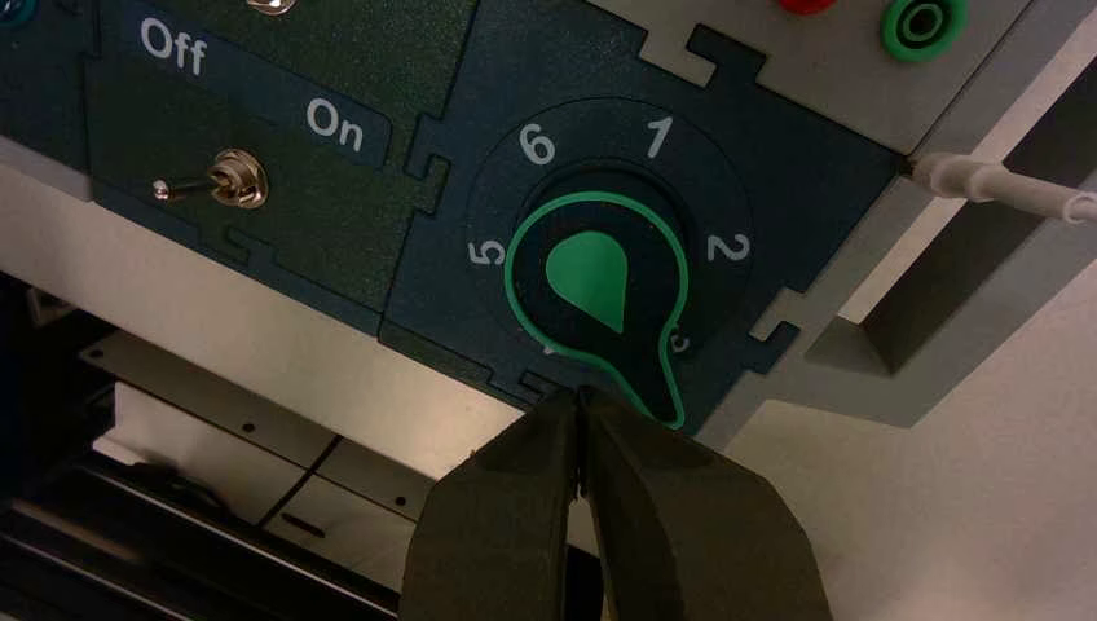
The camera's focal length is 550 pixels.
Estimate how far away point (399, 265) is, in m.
0.155
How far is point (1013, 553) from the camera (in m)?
0.265
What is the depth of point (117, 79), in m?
0.147
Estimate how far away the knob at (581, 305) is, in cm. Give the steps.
Actual size ≈ 3.9 cm
Endpoints: (508, 303), (682, 310)
Size in pixels = √((682 − 508)² + (310 − 303)²) = 174 px
Distance = focal length × actual size / size in pixels = 550 × 3.9 / 174 = 12.3 cm
